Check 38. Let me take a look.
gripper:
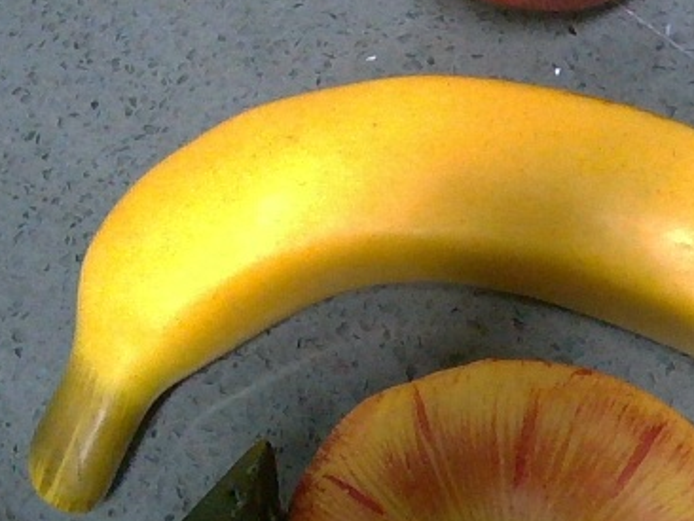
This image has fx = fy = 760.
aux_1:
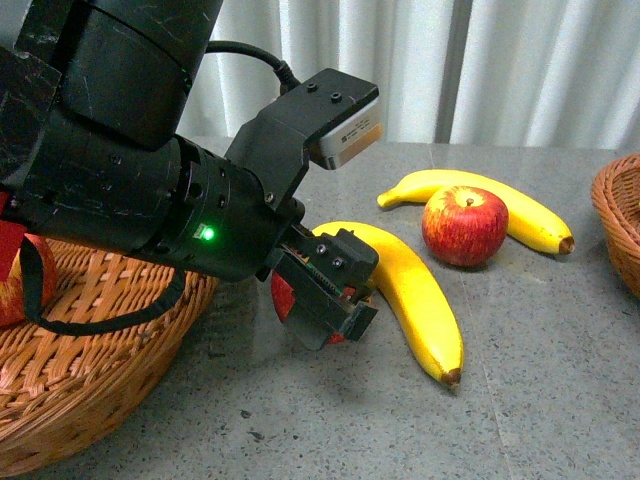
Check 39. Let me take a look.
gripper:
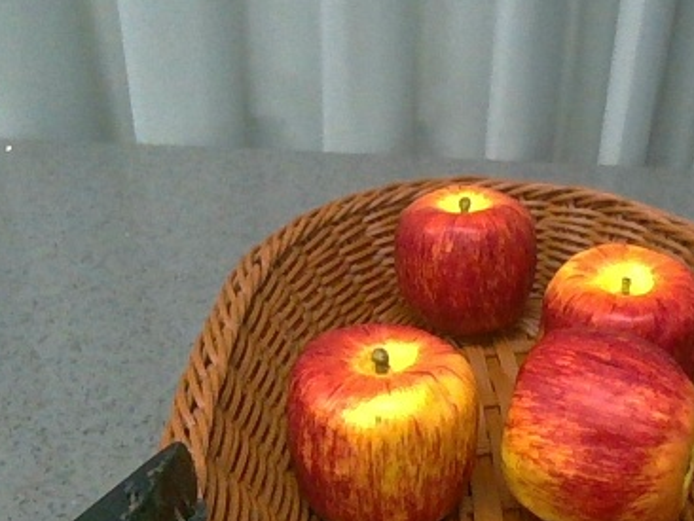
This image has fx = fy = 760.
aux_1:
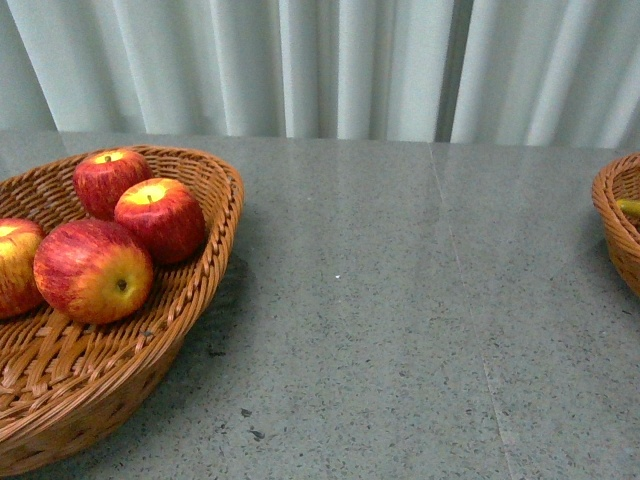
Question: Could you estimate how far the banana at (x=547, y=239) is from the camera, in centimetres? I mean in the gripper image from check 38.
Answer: 12.8 cm

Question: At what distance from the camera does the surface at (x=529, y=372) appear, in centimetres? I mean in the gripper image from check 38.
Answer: 8.4 cm

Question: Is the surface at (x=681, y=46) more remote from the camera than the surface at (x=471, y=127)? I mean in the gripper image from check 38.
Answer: Yes

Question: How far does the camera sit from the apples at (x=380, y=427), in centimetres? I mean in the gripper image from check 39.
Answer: 23.4 cm

